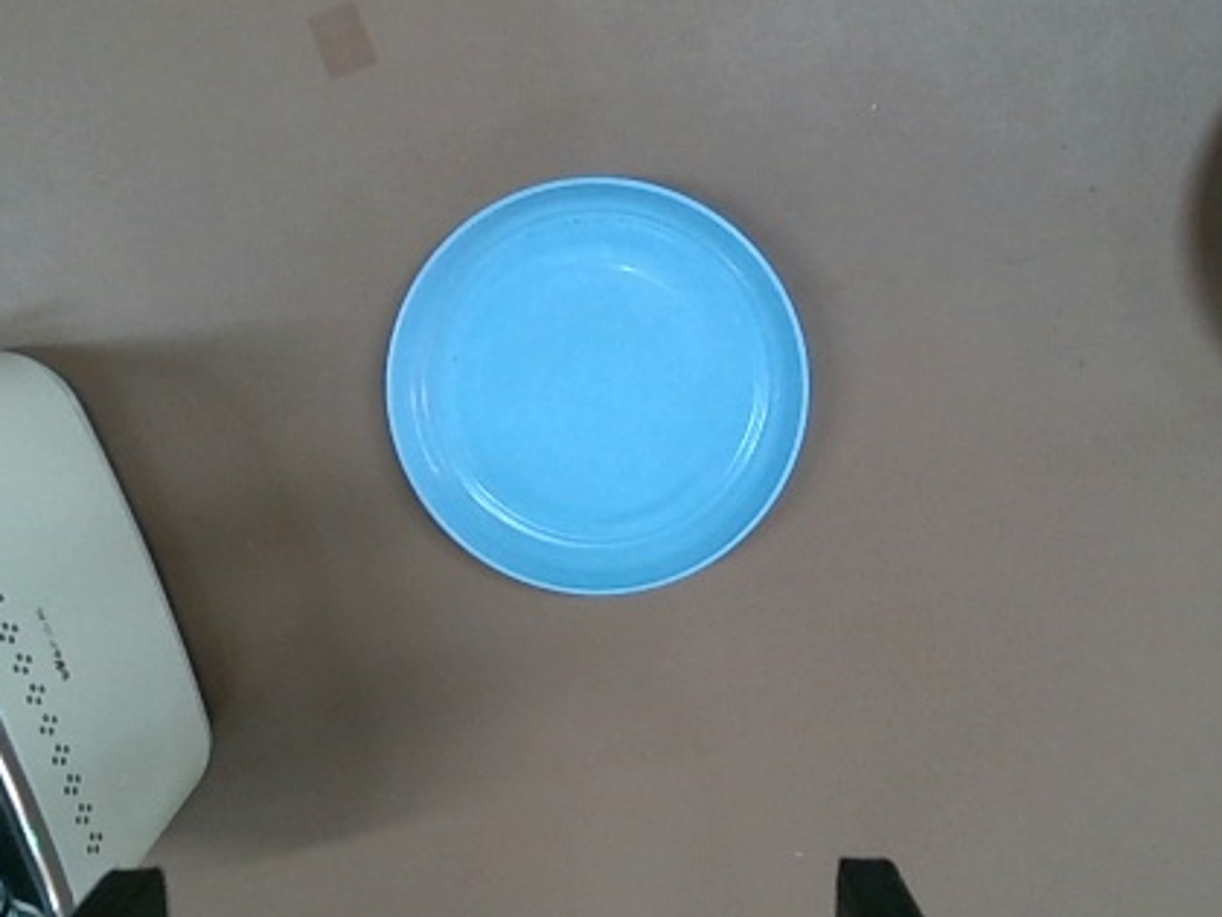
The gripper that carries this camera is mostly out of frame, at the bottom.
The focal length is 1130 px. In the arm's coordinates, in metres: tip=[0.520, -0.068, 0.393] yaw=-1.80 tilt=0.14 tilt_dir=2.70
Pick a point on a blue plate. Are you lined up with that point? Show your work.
Blue plate: pixel (594, 368)
Spot straight below the gripper: (585, 407)
Error right in the image ≈ 0.006 m
Error up in the image ≈ 0.020 m
Image right, in the arm's axes = (cos(yaw), sin(yaw)) = (cos(-1.80), sin(-1.80)) = (-0.227, -0.974)
Image up, in the arm's axes = (-sin(yaw), cos(yaw)) = (0.974, -0.227)
Move = error right * image right + error up * image up = 0.006 * (-0.227, -0.974) + 0.020 * (0.974, -0.227) = (0.018, -0.010) m
New position = tip + move = (0.520, -0.068) + (0.018, -0.010) = (0.538, -0.078) m
Length of the move = sqrt(0.018^2 + (-0.010)^2) = 0.021 m
Lined up (within 0.02 m)? 0.021 >= 0.02, so no
